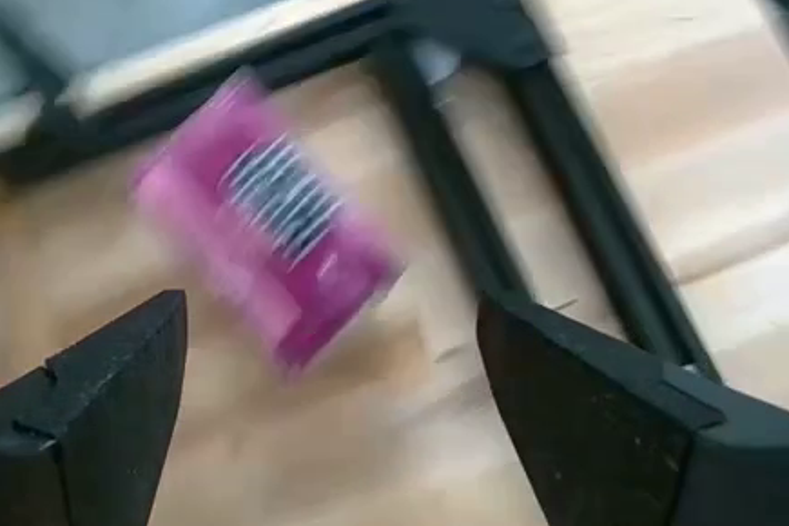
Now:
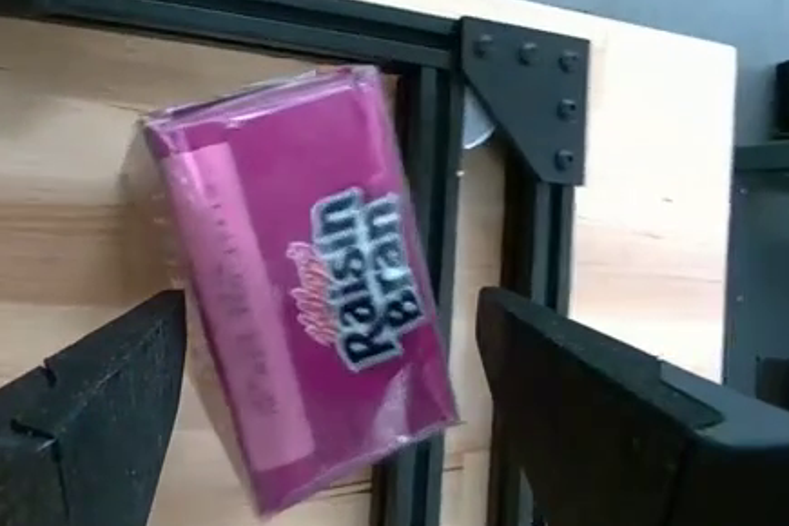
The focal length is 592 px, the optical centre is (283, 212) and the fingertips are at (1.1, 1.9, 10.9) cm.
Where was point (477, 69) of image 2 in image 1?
[420, 16]
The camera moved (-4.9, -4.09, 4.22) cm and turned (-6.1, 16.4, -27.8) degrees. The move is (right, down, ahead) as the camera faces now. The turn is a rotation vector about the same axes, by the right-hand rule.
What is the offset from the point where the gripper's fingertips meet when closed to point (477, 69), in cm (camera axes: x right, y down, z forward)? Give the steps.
Same point in image 1: (420, 16)
Lens distortion: small
Without the rotation = (420, 16) rotated by (6.1, -16.4, 27.8) degrees = (346, 3)
Disparity in x = 346 - 477 = -131 px
Pixels from centre = 346 - 283 = 63 px
Depth = (focal length * move right - pixels from centre * move ahead) / disparity = (592 * (-4.9) - 63 * 4.22) / (-131) = (-2900.8 - 265.86) / (-131) = -3166.66 / (-131) = 24.2 cm
Right of the camera = (x - centre x) * depth / focal length = (477 - 283) * 24.2 / 592 = 7.9 cm
Down from the camera = (y - centre y) * depth / focal length = (69 - 212) * 24.2 / 592 = -5.8 cm
Offset = (right, down, depth) - fingertips = (7.9, -5.8, 24.2) - (1.1, 1.9, 10.9) = (6.8, -7.7, 13.3) cm
Between the fingers? no
